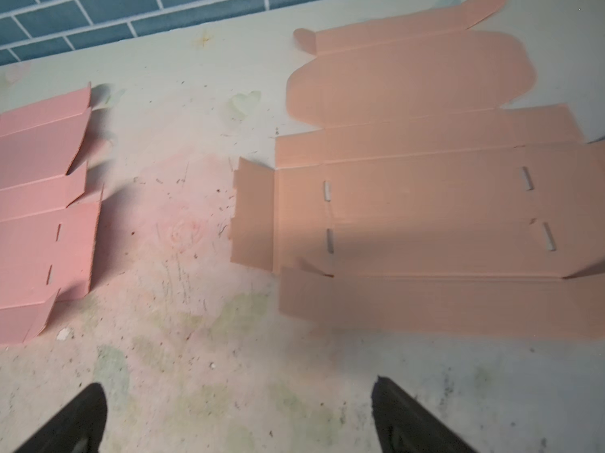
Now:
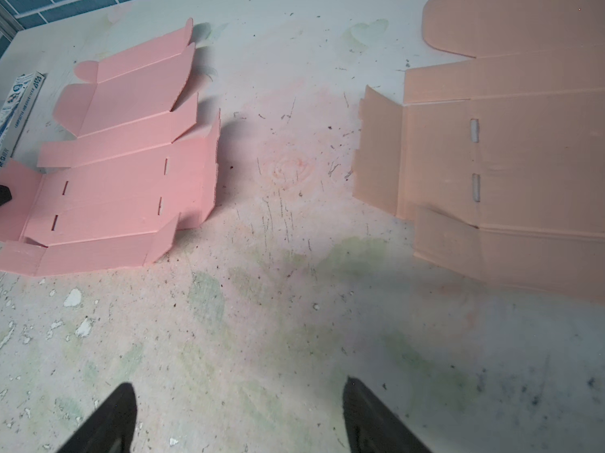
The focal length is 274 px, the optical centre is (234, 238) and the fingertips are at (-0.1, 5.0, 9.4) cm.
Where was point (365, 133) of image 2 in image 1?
[239, 199]
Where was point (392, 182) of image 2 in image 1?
[266, 241]
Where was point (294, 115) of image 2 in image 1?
[187, 180]
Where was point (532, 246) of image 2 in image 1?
[371, 288]
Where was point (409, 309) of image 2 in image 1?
[286, 356]
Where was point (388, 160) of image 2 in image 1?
[262, 221]
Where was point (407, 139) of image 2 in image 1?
[278, 199]
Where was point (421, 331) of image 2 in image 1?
[297, 375]
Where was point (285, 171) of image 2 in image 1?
[181, 234]
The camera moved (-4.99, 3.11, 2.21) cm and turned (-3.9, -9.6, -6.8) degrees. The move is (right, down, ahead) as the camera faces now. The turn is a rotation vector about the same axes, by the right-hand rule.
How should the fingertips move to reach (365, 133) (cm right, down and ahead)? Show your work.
Match in image 1: (239, 199)
Lens distortion: small
Without the rotation = (239, 199) rotated by (3.9, 9.6, 6.8) degrees = (292, 183)
Parallax in x = 292 - 365 = -73 px
Pixels from centre = 292 - 234 = 58 px
Depth = (focal length · move right - pixels from centre · move ahead) / parallax = (274 · (-4.99) - 58 · 2.21) / (-73) = (-1367.26 - 128.18) / (-73) = -1495.44 / (-73) = 20.5 cm
Right of the camera ≈ 9.8 cm
Down from the camera ≈ -7.4 cm
From the fingertips = (right, down, depth) - fingertips = (9.8, -7.4, 20.5) - (-0.1, 5.0, 9.4) = (9.9, -12.4, 11.1) cm
Between the fingers? no
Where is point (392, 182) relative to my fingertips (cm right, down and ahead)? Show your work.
Match in image 1: (266, 241)
Lens distortion: small
Without the rotation = (266, 241) rotated by (3.9, 9.6, 6.8) degrees = (314, 229)
Parallax in x = 314 - 392 = -78 px
Pixels from centre = 314 - 234 = 80 px
Depth = (focal length · move right - pixels from centre · move ahead) / parallax = (274 · (-4.99) - 80 · 2.21) / (-78) = (-1367.26 - 176.8) / (-78) = -1544.06 / (-78) = 19.8 cm
Right of the camera ≈ 11.3 cm
Down from the camera ≈ -3.9 cm
From the fingertips = (right, down, depth) - fingertips = (11.3, -3.9, 19.8) - (-0.1, 5.0, 9.4) = (11.4, -8.9, 10.4) cm
Between the fingers? no
